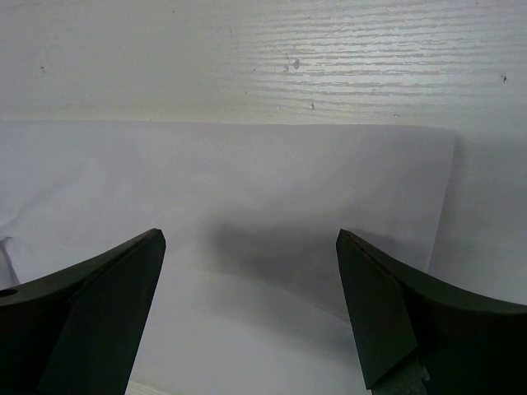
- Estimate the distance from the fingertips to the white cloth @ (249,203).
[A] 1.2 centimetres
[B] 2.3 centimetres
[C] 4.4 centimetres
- [C] 4.4 centimetres
